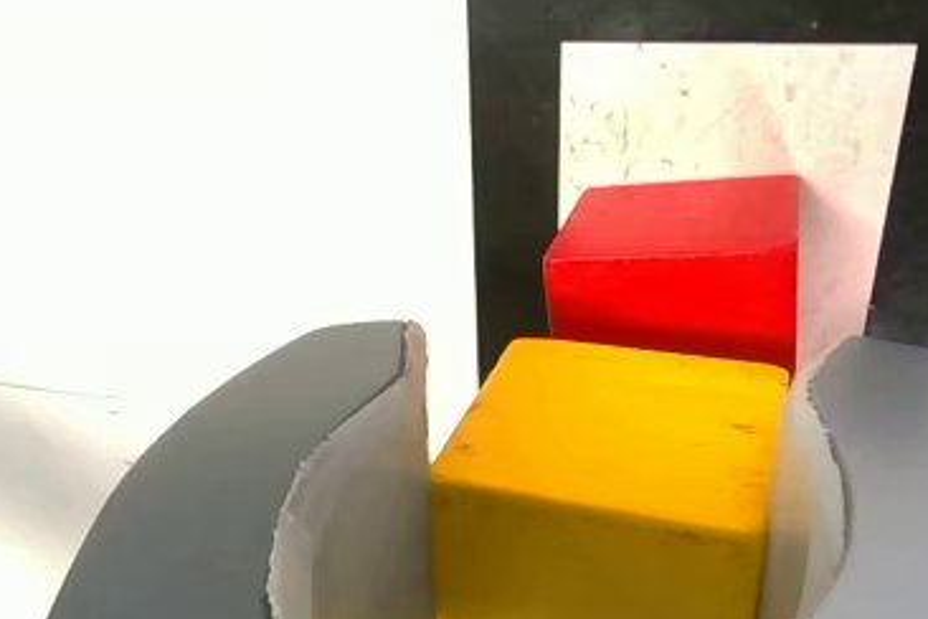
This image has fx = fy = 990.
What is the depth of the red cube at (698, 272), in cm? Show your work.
True size ≈ 4.0 cm
Edges: (543, 272), (797, 272)
Size in pixels = 797 − 543 = 254 px
Depth = focal length × true size ÷ size in pixels = 990 × 4.0 ÷ 254 = 15.6 cm
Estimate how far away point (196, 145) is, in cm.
22.1
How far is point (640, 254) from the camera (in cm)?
16.0
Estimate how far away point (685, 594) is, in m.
0.114
